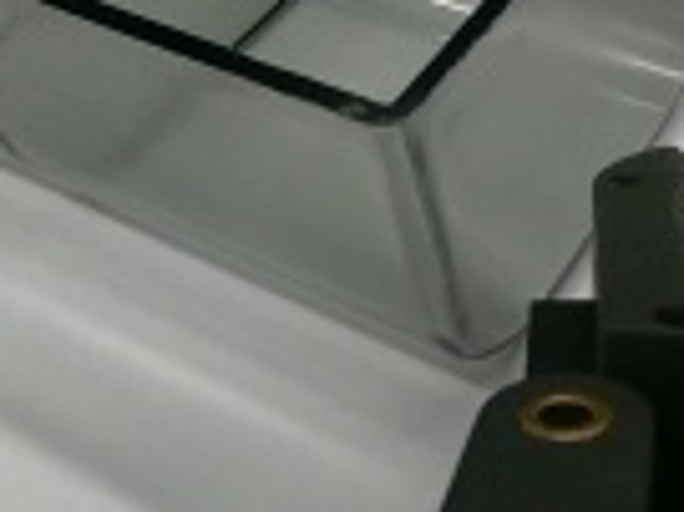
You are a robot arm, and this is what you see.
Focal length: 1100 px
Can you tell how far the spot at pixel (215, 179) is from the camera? Approx. 11.1 cm.
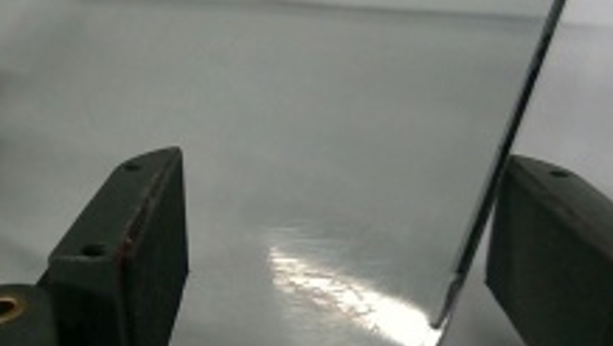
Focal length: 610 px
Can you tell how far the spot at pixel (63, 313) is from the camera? Approx. 6.5 cm.
